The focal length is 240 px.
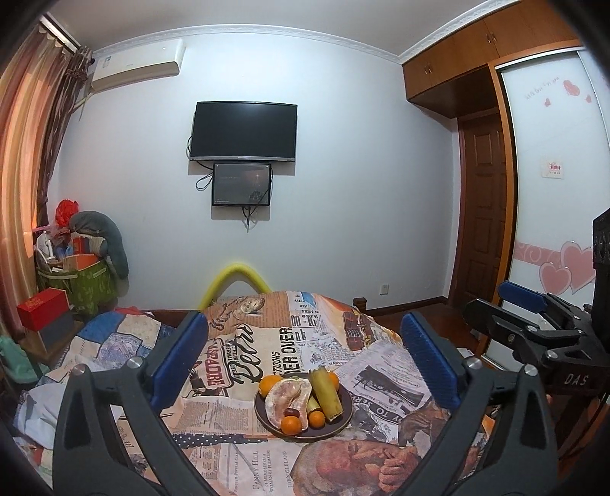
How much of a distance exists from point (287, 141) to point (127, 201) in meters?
1.245

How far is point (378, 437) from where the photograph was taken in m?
0.298

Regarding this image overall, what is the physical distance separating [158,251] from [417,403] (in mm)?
1712

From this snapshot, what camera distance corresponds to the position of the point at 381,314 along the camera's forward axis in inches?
80.06

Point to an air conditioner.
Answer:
[137, 63]

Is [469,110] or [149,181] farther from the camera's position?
[469,110]

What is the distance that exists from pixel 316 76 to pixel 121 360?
7.152 ft

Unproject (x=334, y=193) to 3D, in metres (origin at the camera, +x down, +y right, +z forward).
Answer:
(-0.397, 0.221, 1.738)

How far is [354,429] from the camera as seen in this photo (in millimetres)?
324

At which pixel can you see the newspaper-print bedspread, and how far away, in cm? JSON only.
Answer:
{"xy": [244, 382], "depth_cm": 44.4}

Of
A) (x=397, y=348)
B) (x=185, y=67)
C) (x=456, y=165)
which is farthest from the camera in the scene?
(x=456, y=165)

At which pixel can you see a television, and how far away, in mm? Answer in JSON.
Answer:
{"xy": [244, 131], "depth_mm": 1414}

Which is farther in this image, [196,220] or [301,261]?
[301,261]

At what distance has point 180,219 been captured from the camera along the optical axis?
1.468m

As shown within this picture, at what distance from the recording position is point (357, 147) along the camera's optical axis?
5.652 feet

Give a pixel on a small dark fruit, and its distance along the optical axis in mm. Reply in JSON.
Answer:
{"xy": [292, 412], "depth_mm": 336}

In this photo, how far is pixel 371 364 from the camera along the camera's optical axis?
53.6 cm

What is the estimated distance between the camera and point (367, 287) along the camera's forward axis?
77.41 inches

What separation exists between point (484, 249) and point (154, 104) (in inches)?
120.84

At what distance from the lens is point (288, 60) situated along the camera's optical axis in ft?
4.749

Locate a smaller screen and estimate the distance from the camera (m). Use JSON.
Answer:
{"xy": [242, 184], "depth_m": 1.474}

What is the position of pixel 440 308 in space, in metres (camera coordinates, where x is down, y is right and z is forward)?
(0.662, 1.444, 2.147)

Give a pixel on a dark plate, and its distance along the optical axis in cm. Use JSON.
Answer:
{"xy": [345, 422], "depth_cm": 33.8}
